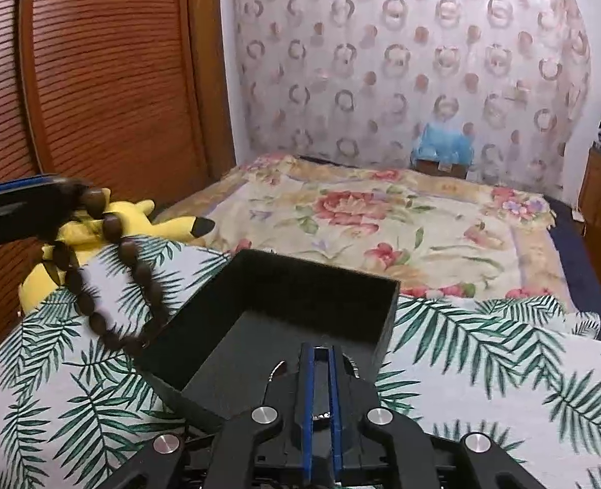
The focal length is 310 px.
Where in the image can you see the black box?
(322, 310)

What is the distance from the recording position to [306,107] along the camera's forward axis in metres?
2.01

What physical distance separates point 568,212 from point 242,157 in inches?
87.39

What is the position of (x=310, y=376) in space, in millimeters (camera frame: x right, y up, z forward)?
(3, -42, 93)

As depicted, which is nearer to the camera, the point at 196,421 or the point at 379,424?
the point at 379,424

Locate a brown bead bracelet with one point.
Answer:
[118,259]

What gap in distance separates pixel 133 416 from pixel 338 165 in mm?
1384

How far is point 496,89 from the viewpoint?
1.44 meters

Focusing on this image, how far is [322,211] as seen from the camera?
1.07 meters

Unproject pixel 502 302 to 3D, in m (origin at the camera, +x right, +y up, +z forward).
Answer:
(0.410, -0.109, 0.533)

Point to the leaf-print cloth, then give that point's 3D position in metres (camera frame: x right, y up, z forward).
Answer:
(526, 382), at (0.167, -0.098, 0.171)

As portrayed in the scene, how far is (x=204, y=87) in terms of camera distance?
4.026 ft

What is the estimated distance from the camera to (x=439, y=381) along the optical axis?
0.19m

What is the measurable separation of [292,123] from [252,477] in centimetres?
225.5

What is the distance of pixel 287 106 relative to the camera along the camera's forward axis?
6.765 feet

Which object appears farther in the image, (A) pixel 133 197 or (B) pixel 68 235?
(A) pixel 133 197

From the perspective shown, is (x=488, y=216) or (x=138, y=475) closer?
(x=138, y=475)

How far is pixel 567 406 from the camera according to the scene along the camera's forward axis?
5.62 inches

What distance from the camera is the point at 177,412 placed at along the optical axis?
17.9 centimetres

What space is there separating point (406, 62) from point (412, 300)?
187.1 centimetres
